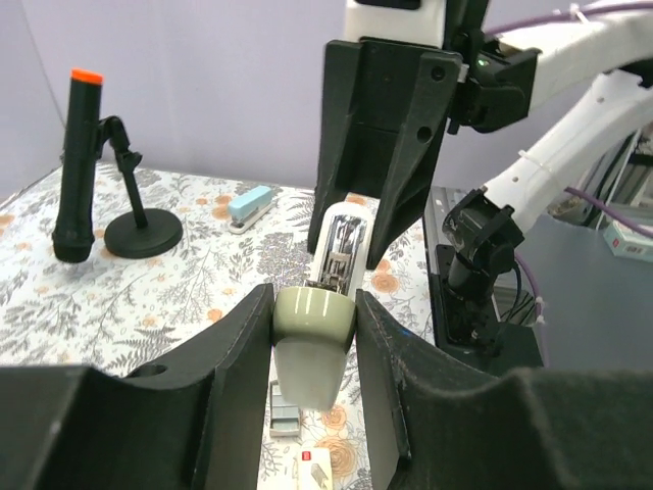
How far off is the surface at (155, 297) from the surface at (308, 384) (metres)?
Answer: 0.445 m.
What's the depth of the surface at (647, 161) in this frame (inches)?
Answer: 37.3 in.
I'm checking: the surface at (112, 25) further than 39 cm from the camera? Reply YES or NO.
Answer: YES.
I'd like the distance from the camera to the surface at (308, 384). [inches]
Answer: 5.4 in.
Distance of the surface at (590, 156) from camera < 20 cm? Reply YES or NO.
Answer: NO.
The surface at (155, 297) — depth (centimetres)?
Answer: 52.8 cm.
